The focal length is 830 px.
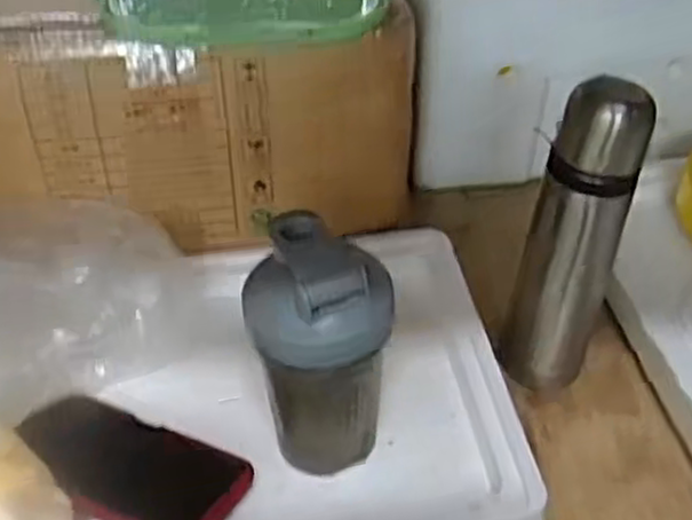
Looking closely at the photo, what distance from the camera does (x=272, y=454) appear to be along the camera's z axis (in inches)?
22.87

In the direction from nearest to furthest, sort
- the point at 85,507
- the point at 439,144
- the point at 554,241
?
the point at 85,507
the point at 554,241
the point at 439,144

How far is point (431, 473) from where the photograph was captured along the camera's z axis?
577 millimetres

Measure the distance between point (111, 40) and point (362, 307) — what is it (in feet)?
0.937

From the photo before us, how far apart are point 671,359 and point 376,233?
28.5 centimetres

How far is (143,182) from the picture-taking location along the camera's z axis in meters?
0.666

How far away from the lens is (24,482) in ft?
1.632

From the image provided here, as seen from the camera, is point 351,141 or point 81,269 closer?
point 81,269

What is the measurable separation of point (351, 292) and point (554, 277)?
7.88 inches

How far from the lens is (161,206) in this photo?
0.683 meters

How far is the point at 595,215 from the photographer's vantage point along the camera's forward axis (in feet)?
1.897

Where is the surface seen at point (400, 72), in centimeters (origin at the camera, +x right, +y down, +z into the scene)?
(4.6, -15.3, 67.4)

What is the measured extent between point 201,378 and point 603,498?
30.1 centimetres

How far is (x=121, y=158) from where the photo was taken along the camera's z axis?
646mm

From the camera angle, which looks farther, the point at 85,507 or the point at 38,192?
the point at 38,192

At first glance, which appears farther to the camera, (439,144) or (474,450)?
(439,144)

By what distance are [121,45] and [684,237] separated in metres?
0.544

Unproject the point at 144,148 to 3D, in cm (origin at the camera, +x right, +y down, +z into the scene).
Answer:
(-15.1, -8.5, 64.4)

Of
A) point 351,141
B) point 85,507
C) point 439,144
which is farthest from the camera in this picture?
point 439,144

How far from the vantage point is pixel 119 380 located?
0.605 metres

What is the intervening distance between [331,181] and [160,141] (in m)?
0.143

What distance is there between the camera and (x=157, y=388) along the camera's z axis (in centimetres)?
60.9

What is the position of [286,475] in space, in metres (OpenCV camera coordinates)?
(-0.039, 0.145, 0.569)
